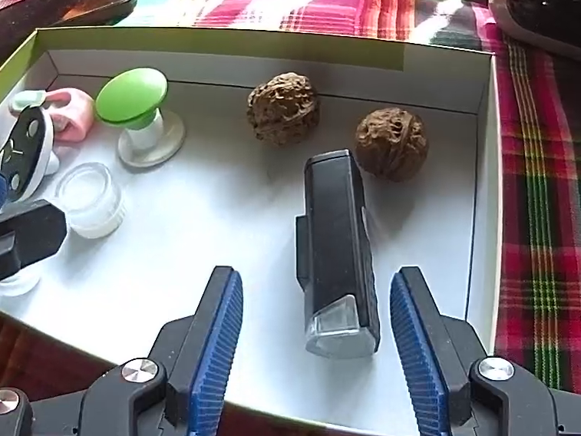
1. I need the width of the walnut seen at (390, 140).
about 1.1 in
